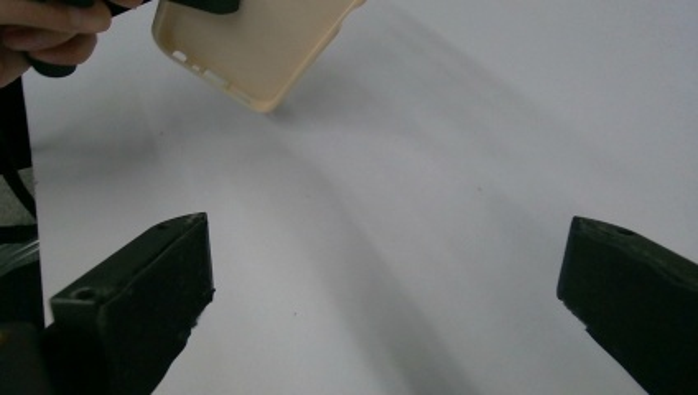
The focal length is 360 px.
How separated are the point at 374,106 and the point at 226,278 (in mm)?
155

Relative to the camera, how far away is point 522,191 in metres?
0.20

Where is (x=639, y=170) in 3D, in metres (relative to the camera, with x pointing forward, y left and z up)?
(0.196, -0.161, 0.015)

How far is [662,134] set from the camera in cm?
20.4

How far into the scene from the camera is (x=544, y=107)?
0.23 metres

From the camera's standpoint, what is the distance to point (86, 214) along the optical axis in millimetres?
267

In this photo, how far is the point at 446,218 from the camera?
0.21 metres

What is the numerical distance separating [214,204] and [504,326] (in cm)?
19.1

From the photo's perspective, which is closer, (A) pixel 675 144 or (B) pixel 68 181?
(A) pixel 675 144

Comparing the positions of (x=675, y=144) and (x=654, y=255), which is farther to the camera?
(x=675, y=144)

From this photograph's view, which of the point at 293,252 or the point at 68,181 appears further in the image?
the point at 68,181

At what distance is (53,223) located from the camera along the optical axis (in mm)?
271

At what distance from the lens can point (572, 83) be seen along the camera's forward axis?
0.774ft

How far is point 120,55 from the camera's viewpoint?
37.8cm

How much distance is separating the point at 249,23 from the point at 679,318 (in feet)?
0.67

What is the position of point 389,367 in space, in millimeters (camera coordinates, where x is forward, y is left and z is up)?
(172, -20, -83)

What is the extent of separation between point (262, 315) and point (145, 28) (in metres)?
0.37

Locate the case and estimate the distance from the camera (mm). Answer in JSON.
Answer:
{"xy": [251, 50], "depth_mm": 204}
